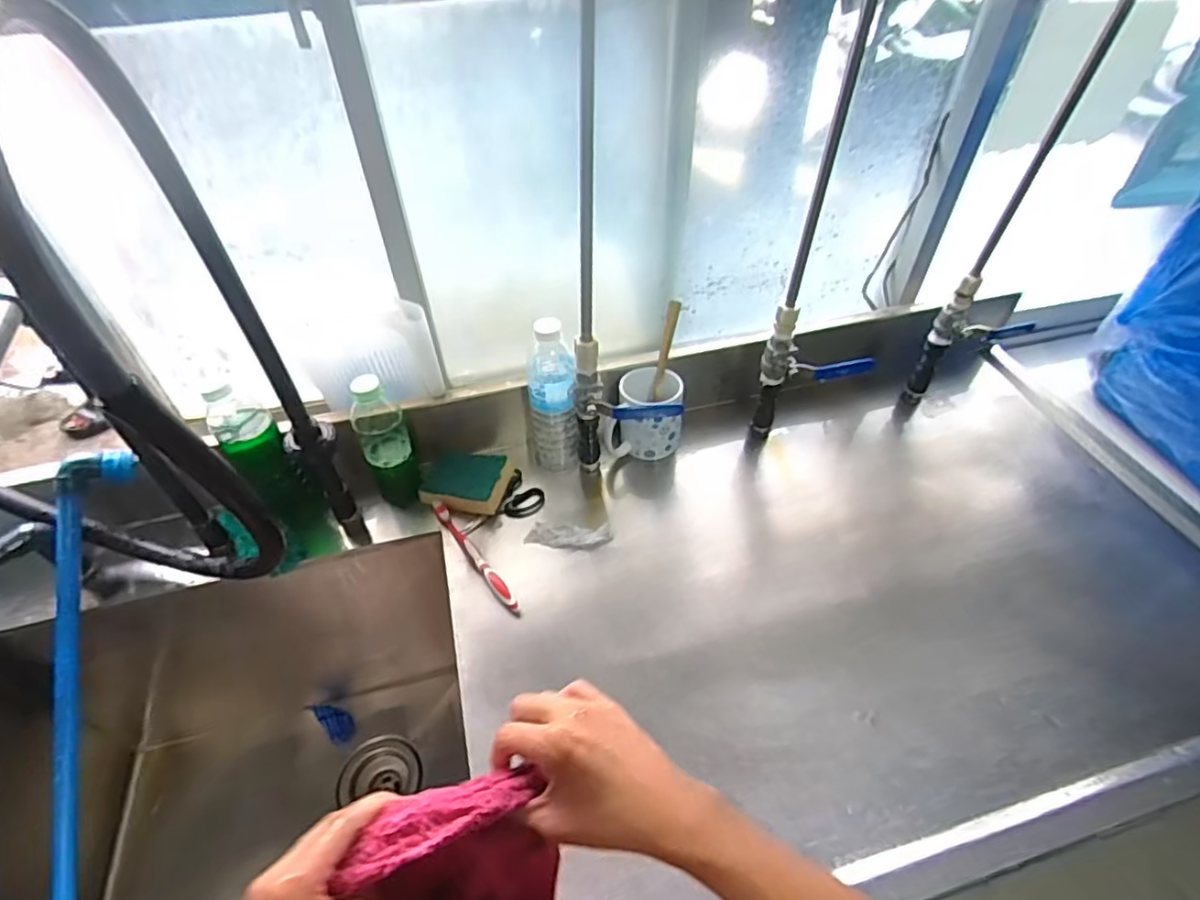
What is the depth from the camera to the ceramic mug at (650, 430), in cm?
82.0
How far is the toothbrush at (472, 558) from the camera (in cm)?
73.1
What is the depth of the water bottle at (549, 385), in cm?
77.3
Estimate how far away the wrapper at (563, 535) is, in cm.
75.3
